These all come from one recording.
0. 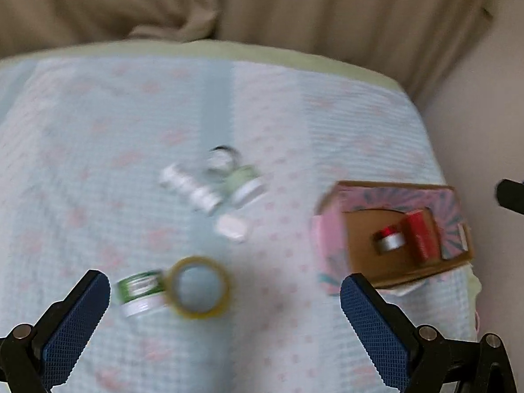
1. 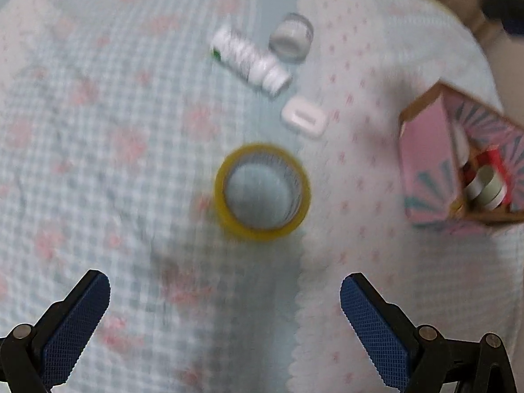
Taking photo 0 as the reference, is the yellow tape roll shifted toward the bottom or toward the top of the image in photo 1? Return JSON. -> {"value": "toward the top"}
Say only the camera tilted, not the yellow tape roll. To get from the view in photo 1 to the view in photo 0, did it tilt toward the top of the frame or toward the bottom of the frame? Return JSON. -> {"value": "toward the top of the frame"}
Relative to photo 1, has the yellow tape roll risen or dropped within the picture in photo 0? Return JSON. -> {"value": "dropped"}
